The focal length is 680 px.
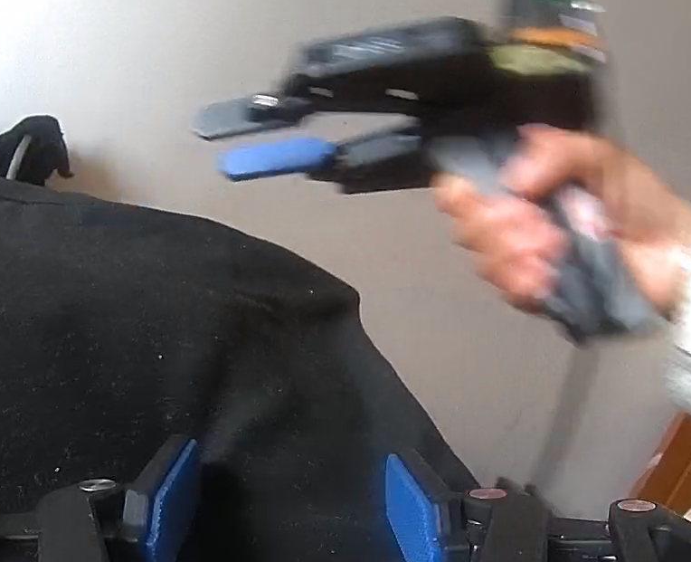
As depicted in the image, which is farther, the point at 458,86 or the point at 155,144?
the point at 155,144

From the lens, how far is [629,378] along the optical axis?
168.3cm

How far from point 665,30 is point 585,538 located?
1.634 metres

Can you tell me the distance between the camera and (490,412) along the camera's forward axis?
1593 millimetres

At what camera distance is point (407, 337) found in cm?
147.9

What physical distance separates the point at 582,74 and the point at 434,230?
1.156 m

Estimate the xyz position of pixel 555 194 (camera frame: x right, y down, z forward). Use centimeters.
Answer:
(9.4, -3.9, 29.2)

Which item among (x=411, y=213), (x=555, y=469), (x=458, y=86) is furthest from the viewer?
(x=555, y=469)

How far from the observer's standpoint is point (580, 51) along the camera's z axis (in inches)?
10.81

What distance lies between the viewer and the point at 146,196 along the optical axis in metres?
1.228

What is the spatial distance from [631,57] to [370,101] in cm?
134.7

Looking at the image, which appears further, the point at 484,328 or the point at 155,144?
the point at 484,328

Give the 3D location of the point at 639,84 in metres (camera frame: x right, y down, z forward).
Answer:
(0.686, -0.456, 1.423)

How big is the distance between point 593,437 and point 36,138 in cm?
151.2

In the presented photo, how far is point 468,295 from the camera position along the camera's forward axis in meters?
1.490

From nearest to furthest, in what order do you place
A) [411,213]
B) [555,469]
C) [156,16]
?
[156,16] < [411,213] < [555,469]

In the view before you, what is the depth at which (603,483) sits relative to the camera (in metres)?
1.763

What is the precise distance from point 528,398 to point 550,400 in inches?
2.66

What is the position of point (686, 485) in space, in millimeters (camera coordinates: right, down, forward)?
(999, 575, 1721)

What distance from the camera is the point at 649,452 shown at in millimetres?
1778

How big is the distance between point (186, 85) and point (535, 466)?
125.3 centimetres

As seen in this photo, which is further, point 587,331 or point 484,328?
point 484,328

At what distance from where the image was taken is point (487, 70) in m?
0.281
